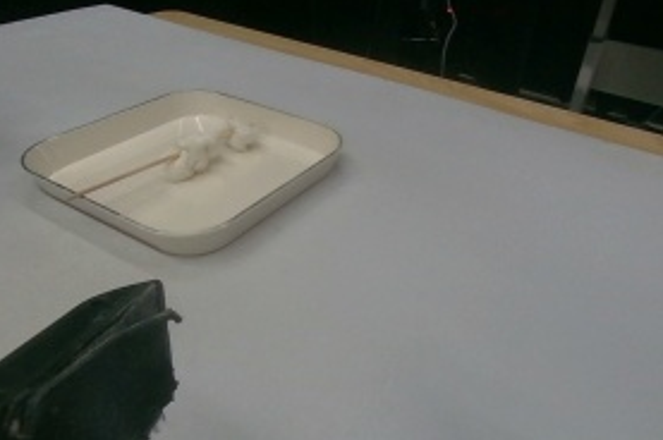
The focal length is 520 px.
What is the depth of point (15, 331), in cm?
21.9
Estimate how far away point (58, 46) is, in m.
0.50
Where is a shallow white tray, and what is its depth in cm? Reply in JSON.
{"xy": [190, 216], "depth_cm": 28.8}
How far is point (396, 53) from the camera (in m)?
1.71
